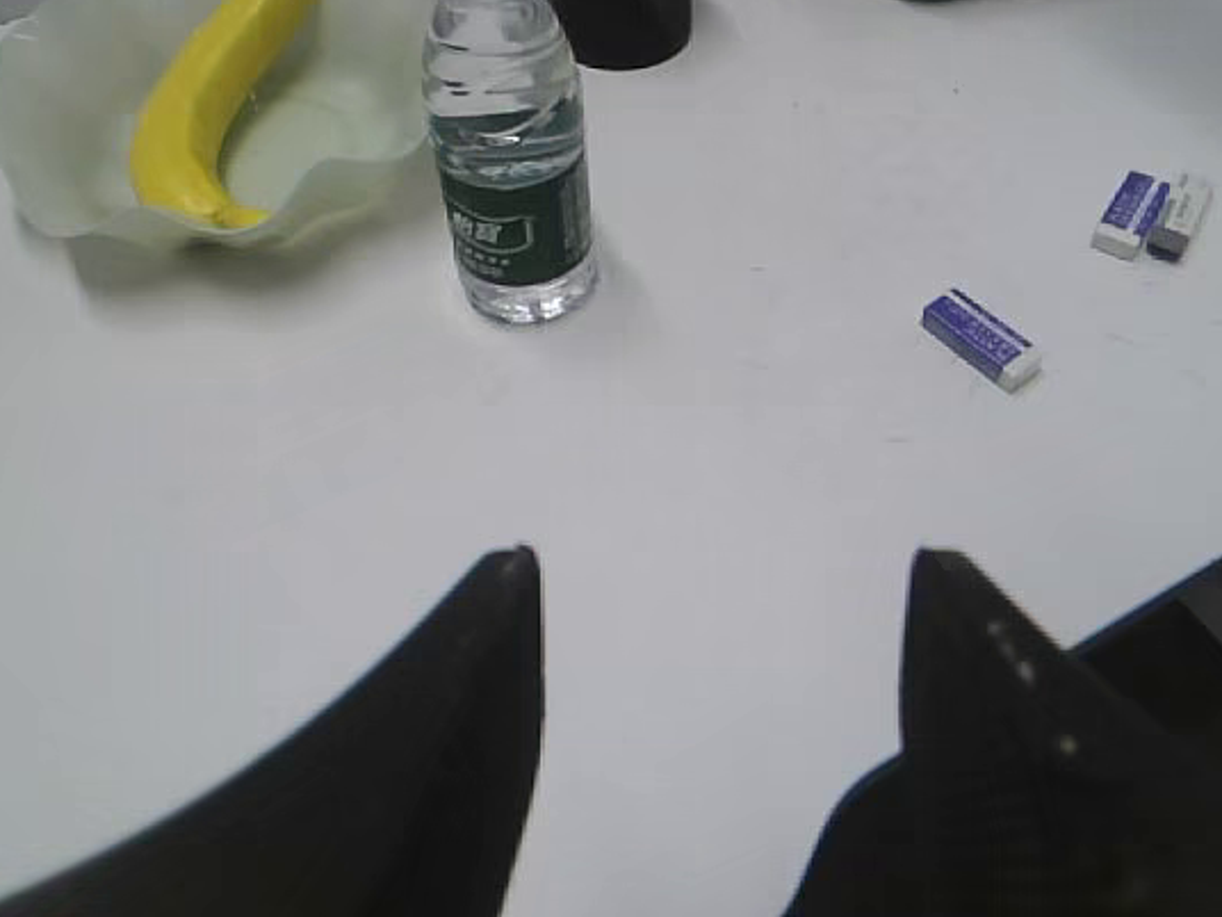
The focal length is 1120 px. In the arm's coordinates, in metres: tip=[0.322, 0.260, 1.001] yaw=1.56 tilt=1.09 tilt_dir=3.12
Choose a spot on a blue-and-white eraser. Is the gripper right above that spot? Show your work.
Blue-and-white eraser: at (956, 318)
Going straight down, the gripper lands: below the image
Error right in the image ≈ 0.111 m
Error up in the image ≈ 0.261 m
Image right, in the arm's axes = (cos(yaw), sin(yaw)) = (cos(1.56), sin(1.56)) = (0.011, 1.000)
Image up, in the arm's axes = (-sin(yaw), cos(yaw)) = (-1.000, 0.011)
Move = error right × image right + error up × image up = 0.111 × (0.011, 1.000) + 0.261 × (-1.000, 0.011) = (-0.260, 0.114) m
Target = tip + move = (0.322, 0.260) + (-0.260, 0.114) = (0.062, 0.374) m
Distance to move = √((-0.260)² + 0.114²) = 0.284 m
Lined up (within 0.02 m)? 0.284 ≥ 0.02, so no
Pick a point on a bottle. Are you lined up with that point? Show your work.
Bottle: at (500, 74)
Going straight down, the gripper lands: below the image
Error right in the image ≈ -0.070 m
Error up in the image ≈ 0.272 m
Image right, in the arm's axes = (cos(yaw), sin(yaw)) = (cos(1.56), sin(1.56)) = (0.011, 1.000)
Image up, in the arm's axes = (-sin(yaw), cos(yaw)) = (-1.000, 0.011)
Move = error right × image right + error up × image up = -0.070 × (0.011, 1.000) + 0.272 × (-1.000, 0.011) = (-0.273, -0.067) m
Target = tip + move = (0.322, 0.260) + (-0.273, -0.067) = (0.049, 0.193) m
Distance to move = √((-0.273)² + (-0.067)²) = 0.281 m
Lined up (within 0.02 m)? 0.281 ≥ 0.02, so no
